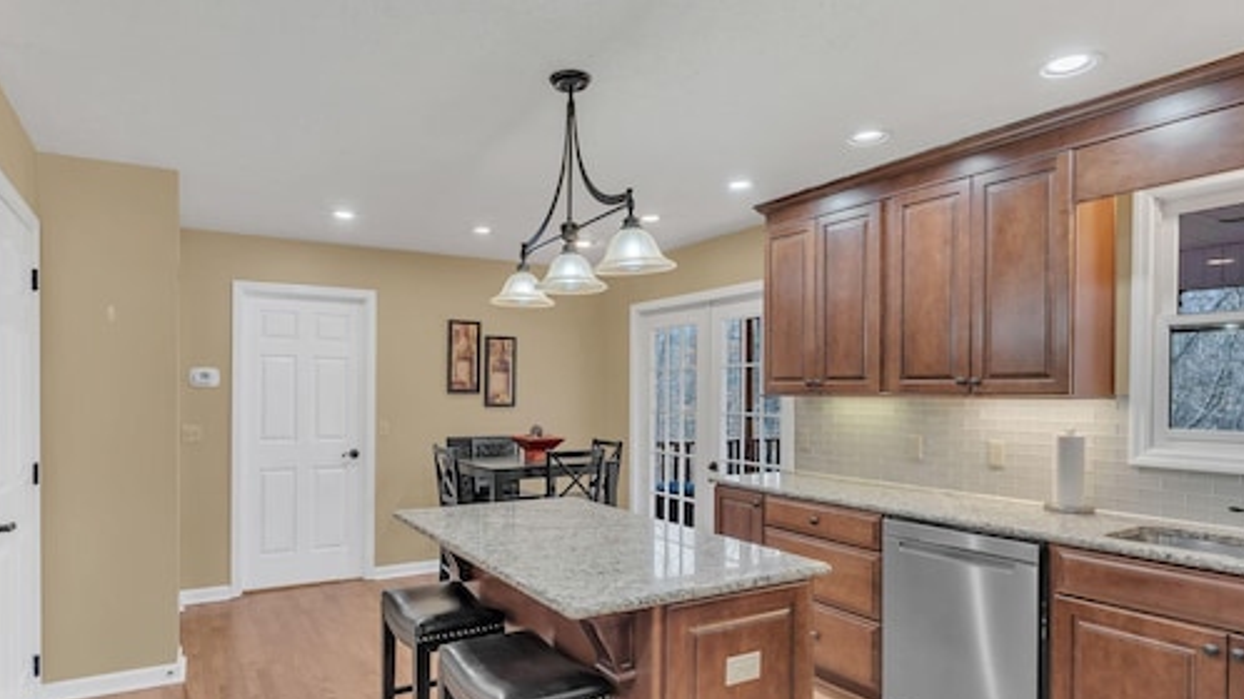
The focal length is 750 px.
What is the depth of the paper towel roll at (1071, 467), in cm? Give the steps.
Edge pixels: (1067, 431), (1069, 513)
Real span ≈ 32.8 cm
Apparent span = √((1069 − 1067)² + (513 − 431)²) = 82 px
Distance from the camera = focal length × real span / apparent span = 750 × 32.8 / 82 = 300.0 cm
